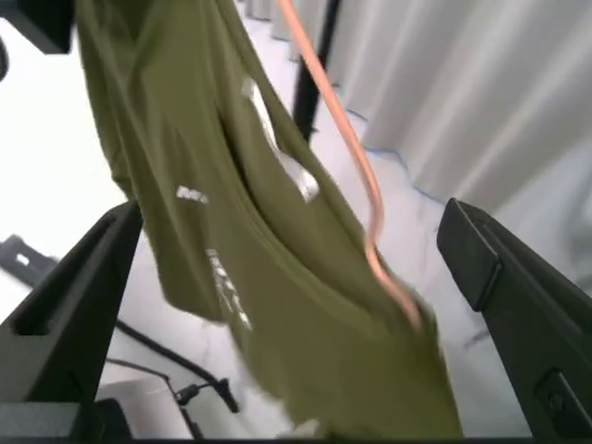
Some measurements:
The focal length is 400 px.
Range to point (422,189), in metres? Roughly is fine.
Approximately 1.48 metres
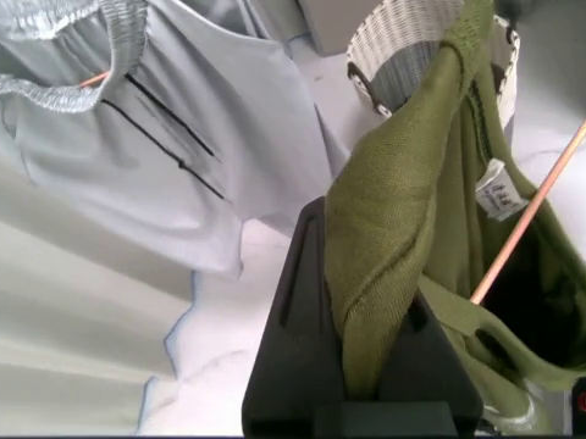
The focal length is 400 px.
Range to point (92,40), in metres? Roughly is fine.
Approximately 0.41 metres
